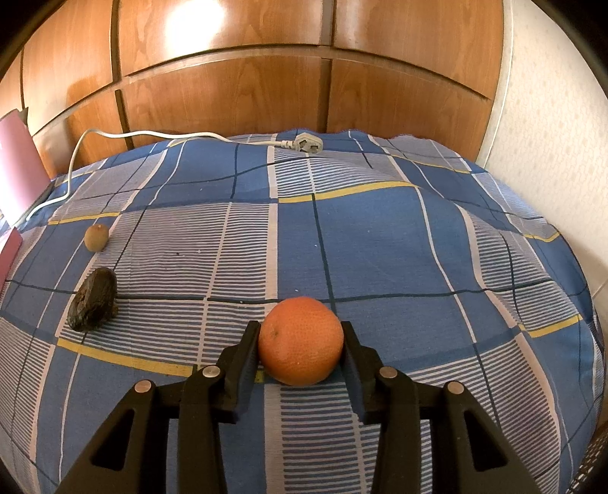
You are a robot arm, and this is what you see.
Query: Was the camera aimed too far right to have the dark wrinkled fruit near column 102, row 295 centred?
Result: yes
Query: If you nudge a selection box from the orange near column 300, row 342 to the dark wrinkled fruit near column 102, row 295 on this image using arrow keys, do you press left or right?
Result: left
